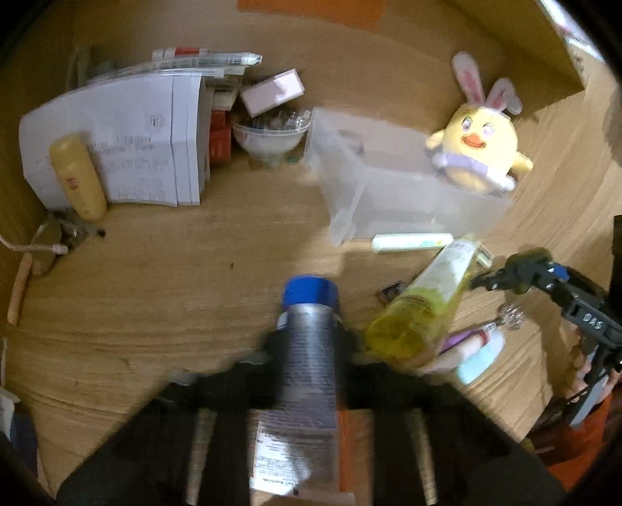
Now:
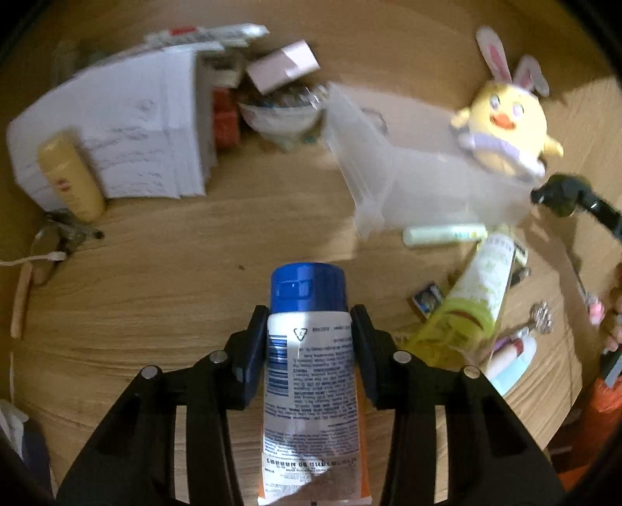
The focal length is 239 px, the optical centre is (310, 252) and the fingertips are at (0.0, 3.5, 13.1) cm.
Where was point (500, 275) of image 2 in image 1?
[458, 273]
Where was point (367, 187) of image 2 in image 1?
[342, 201]
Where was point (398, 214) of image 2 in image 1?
[369, 224]
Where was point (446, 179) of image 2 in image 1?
[416, 194]
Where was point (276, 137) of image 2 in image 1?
[264, 156]
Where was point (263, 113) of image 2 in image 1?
[254, 134]
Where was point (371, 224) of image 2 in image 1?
[344, 233]
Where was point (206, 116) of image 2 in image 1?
[205, 134]
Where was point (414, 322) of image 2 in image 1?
[380, 314]
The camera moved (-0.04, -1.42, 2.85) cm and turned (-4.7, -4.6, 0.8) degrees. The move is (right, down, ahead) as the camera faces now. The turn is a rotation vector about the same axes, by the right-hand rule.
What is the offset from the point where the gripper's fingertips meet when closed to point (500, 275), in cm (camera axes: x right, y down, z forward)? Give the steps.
Same point in image 1: (458, 273)
Lens distortion: too large to triangulate
Depth ≈ 13.0 cm
Right of the camera ≈ 13.5 cm
Down from the camera ≈ 1.7 cm
Offset = (right, down, depth) - fingertips = (13.5, 1.7, 13.0) - (0.0, 3.5, 13.1) = (13.5, -1.8, -0.1) cm
If I closed now, would that point be between the fingertips? no
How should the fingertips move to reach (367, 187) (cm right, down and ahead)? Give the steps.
Same point in image 1: (342, 201)
Lens distortion: small
With the camera's turn undone = (342, 201) rotated by (4.7, 4.6, -0.8) degrees = (362, 179)
Shift in y = 179 - 187 = -8 px, too small to triangulate
Depth ≈ 16.9 cm
Right of the camera ≈ 4.2 cm
Down from the camera ≈ -4.8 cm
Offset = (right, down, depth) - fingertips = (4.2, -4.8, 16.9) - (0.0, 3.5, 13.1) = (4.2, -8.3, 3.8) cm
If I closed now, would that point be between the fingertips? no
